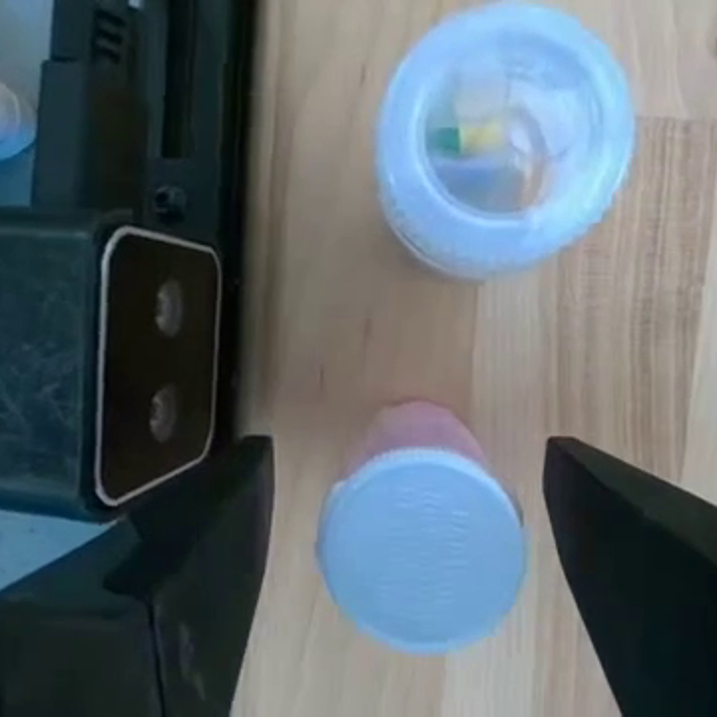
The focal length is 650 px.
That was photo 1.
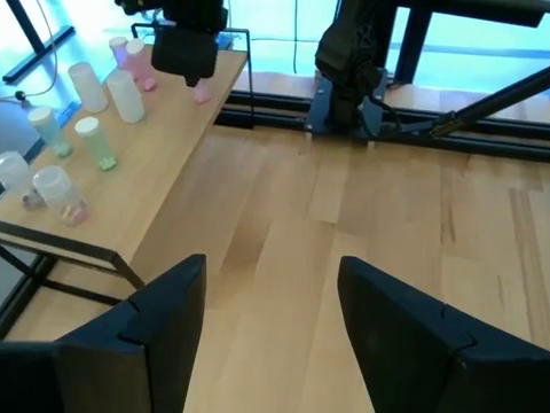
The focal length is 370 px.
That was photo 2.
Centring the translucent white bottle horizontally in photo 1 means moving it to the left.
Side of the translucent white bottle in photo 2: left.
